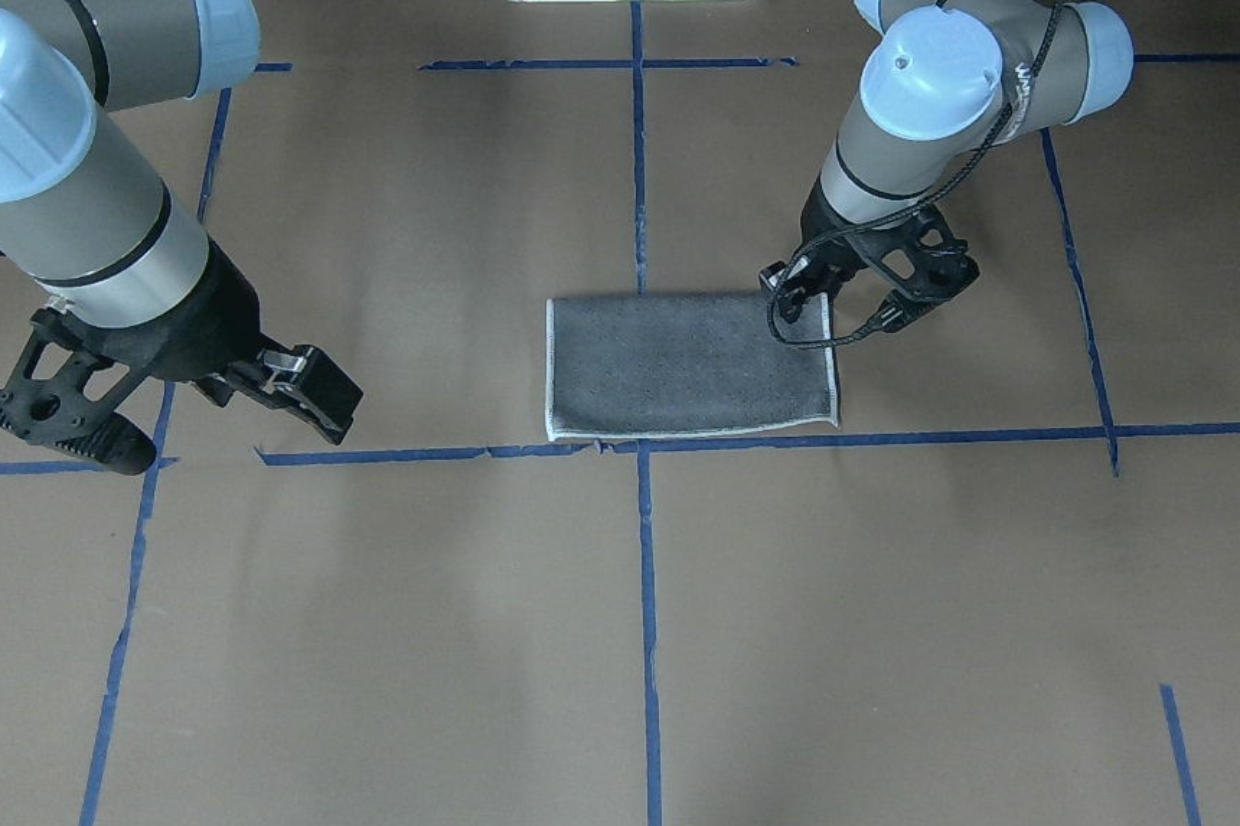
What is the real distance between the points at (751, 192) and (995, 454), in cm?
32.5
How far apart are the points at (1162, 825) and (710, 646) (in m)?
0.353
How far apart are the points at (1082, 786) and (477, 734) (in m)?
0.452
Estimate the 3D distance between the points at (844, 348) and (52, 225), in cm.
60.1
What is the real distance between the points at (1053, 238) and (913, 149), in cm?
36.8
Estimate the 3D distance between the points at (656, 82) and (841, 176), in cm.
36.5
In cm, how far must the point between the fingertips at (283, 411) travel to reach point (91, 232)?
24.3
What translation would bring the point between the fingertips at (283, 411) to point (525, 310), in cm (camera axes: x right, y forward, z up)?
12.4, 21.0, 7.2
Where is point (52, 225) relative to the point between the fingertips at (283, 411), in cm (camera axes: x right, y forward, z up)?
0.0, -23.5, 10.1
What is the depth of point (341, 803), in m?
0.717
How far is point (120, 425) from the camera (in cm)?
49.4
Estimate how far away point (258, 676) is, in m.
0.752
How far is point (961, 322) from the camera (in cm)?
89.6
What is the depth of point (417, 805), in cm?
72.0
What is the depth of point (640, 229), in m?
0.920
